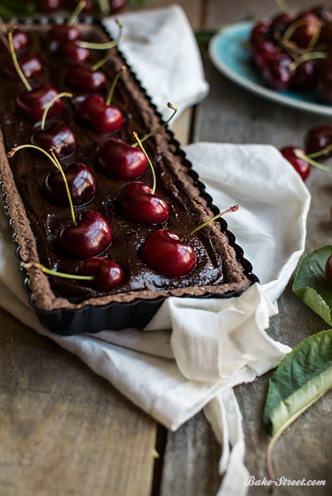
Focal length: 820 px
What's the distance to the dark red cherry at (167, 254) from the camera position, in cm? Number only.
36.8
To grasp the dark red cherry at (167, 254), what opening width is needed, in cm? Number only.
2.5
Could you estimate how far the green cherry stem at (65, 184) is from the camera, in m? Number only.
0.387
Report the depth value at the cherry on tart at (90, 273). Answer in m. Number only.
0.360
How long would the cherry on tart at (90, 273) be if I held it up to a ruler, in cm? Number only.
4.4
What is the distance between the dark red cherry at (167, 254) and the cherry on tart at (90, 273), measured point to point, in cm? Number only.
3.6
